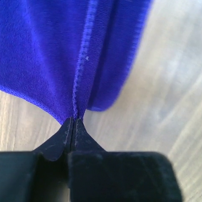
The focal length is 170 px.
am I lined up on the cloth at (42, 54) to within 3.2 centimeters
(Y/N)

N

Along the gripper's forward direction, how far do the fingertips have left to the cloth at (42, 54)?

~6.1 centimeters

